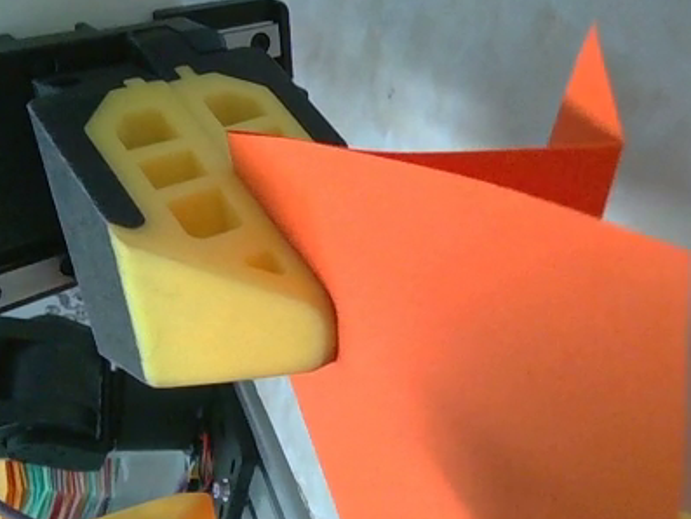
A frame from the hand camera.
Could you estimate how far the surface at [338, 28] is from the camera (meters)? ~0.365 m
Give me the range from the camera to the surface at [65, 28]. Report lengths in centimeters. ~15.8 cm
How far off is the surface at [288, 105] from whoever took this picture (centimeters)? ~14.3 cm
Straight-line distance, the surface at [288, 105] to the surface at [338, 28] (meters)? ~0.240 m
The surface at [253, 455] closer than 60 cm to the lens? yes
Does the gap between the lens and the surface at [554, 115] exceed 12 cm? yes
